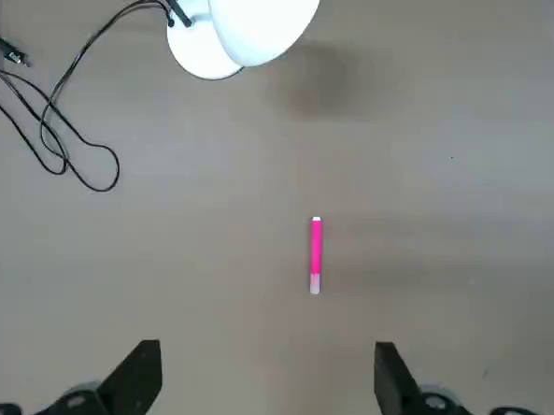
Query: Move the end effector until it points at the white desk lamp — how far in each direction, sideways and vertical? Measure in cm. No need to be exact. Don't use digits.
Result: Left: four centimetres and up: twenty centimetres
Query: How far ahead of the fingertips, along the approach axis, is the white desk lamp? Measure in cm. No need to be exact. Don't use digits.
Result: Twenty centimetres
